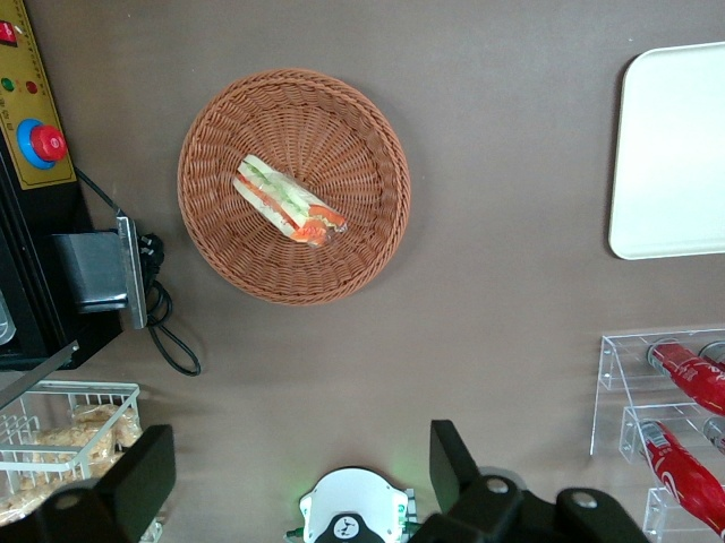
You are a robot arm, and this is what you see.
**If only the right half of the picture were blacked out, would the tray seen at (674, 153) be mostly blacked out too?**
yes

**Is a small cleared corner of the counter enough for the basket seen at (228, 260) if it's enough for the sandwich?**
no

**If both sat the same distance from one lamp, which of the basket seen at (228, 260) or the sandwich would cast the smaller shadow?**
the sandwich

